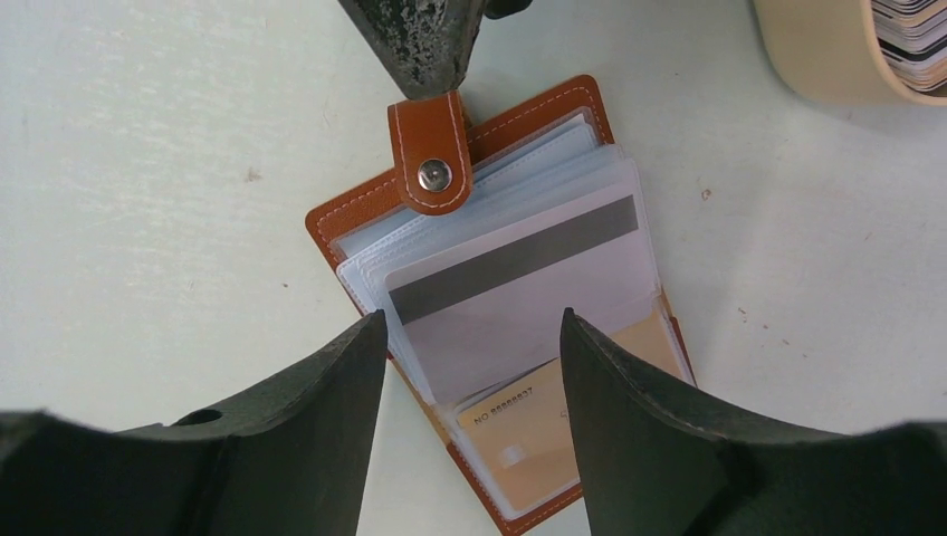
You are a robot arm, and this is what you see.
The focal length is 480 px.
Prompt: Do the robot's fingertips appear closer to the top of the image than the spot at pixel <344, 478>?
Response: yes

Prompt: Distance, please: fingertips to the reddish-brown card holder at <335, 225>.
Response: around 5.4 cm

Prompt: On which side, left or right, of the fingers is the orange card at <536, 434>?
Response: right

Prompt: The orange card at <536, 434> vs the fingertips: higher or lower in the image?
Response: lower

